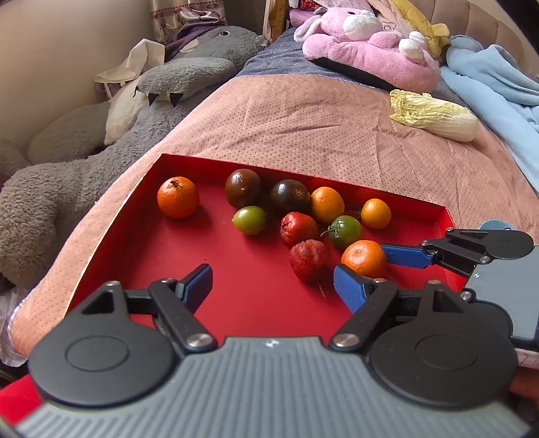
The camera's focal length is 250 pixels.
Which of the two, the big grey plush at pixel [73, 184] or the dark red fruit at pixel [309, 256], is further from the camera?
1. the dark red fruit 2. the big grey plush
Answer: 2
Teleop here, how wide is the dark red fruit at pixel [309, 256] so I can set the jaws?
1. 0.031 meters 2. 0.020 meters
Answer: 1
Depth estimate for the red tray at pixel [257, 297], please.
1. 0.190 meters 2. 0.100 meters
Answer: 1
